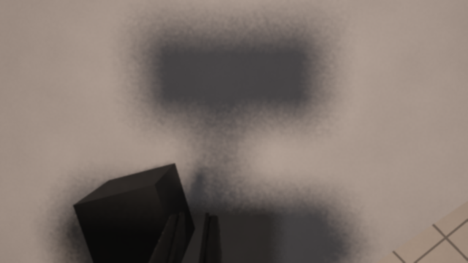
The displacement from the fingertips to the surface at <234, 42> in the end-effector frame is 1.0 cm right, 3.8 cm up and 6.3 cm forward.
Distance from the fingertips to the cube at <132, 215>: 3.3 cm.
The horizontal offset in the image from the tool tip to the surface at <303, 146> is 3.8 cm right.
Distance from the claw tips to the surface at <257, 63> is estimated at 7.0 cm.
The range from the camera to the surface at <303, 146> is 14.3 cm.
